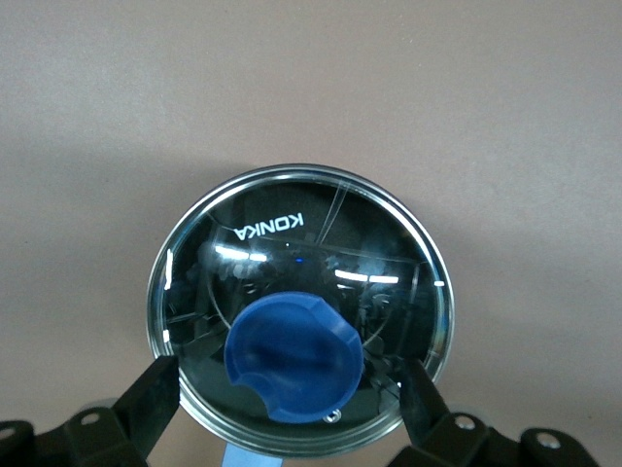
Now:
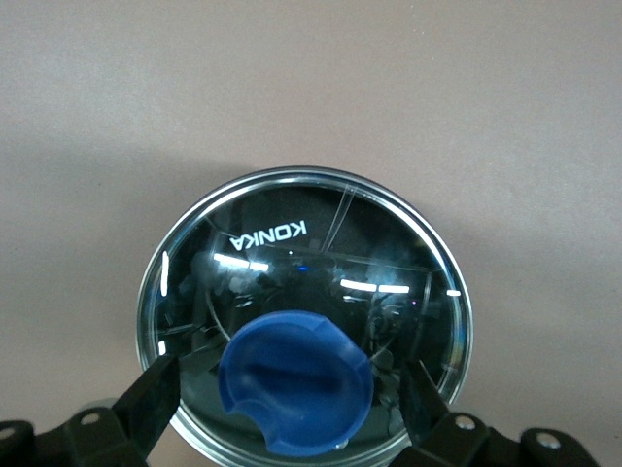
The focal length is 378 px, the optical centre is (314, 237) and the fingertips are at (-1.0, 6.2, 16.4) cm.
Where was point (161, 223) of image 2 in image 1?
[166, 218]
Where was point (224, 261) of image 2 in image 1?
[226, 252]
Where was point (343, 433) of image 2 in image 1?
[336, 402]
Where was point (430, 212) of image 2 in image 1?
[417, 208]
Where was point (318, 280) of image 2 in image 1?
[313, 270]
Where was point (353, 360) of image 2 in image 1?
[345, 336]
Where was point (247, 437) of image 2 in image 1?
[248, 416]
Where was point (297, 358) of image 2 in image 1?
[296, 334]
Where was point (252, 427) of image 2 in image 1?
[253, 405]
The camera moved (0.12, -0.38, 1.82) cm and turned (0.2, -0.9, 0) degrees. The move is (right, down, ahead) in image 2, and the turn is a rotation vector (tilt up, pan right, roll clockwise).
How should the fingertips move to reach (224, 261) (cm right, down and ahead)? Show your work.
In image 1: (226, 252)
Lens distortion: small
Without the rotation = (226, 252) rotated by (-0.2, 0.9, 0) degrees = (232, 253)
Parallax in x = 232 - 224 = 8 px, too small to triangulate
Depth by eye ≈ 20.3 cm
Right of the camera = (x - centre x) · depth / focal length = (224 - 314) · 20.3 / 378 = -4.8 cm
Down from the camera = (y - centre y) · depth / focal length = (261 - 237) · 20.3 / 378 = 1.3 cm
From the fingertips = (right, down, depth) - fingertips = (-4.8, 1.3, 20.3) - (-1.0, 6.2, 16.4) = (-3.8, -4.9, 3.9) cm
Is that point where the fingertips would close? no
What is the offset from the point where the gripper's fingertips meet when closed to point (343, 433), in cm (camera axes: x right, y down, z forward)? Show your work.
In image 1: (336, 402)
Lens distortion: small
Without the rotation = (336, 402) rotated by (-0.2, 0.9, 0) degrees = (342, 404)
Parallax in y = 404 - 433 = -29 px
Pixels from centre = 404 - 237 = 167 px
Depth = (focal length · move down - pixels from centre · move ahead) / parallax = (378 · (-0.38) - 167 · 1.82) / (-29) = (-143.64 - 303.94) / (-29) = -447.58 / (-29) = 15.4 cm
Right of the camera = (x - centre x) · depth / focal length = (343 - 314) · 15.4 / 378 = 1.2 cm
Down from the camera = (y - centre y) · depth / focal length = (433 - 237) · 15.4 / 378 = 8.0 cm
From the fingertips = (right, down, depth) - fingertips = (1.2, 8.0, 15.4) - (-1.0, 6.2, 16.4) = (2.2, 1.8, -1.0) cm
Is that point where the fingertips would close? maybe
